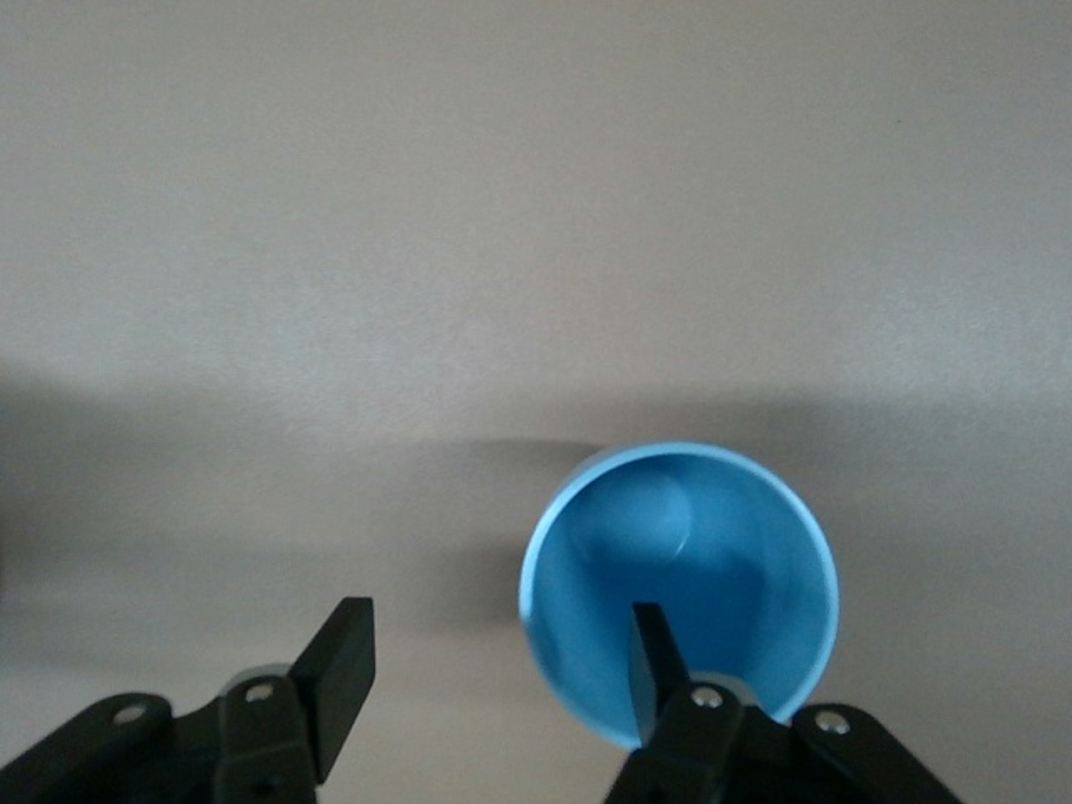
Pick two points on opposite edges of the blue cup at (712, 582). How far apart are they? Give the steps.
True size ≈ 8.0 cm
Endpoints: (522, 614), (832, 562)
Size in pixels = √((832 - 522)² + (614 - 562)²) = 314 px
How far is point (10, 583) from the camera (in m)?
0.270
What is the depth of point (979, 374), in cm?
26.1
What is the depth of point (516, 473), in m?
0.265
